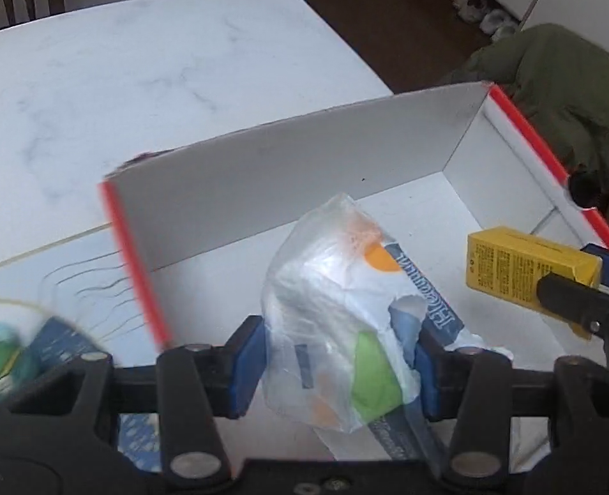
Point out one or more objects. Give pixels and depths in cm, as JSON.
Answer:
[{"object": "yellow carton", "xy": [527, 277], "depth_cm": 22.2}, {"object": "marble table", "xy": [29, 101], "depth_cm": 36.8}, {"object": "crumpled white plastic packet", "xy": [342, 312], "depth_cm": 12.7}]

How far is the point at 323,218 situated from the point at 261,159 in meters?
0.14

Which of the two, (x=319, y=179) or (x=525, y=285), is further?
(x=319, y=179)

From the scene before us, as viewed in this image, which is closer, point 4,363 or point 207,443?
point 207,443

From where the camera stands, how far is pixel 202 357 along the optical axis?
11.2 cm

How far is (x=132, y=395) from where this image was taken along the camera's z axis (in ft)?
0.31

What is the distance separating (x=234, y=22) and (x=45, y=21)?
0.22 m

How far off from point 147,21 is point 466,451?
50.6cm

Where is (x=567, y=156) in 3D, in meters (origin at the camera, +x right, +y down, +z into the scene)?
(0.382, -0.129, 0.608)

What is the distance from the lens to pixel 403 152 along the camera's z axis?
0.35 m

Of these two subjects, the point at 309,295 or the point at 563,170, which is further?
the point at 563,170

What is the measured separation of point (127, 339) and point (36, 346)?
64 mm

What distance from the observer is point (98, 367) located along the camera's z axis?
9.0 centimetres

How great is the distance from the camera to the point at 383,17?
183.3 cm

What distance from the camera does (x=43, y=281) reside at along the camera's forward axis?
0.30 meters

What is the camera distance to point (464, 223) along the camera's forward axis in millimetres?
383

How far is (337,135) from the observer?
0.29m

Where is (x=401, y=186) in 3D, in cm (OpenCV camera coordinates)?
(8.0, -5.0, 38.8)
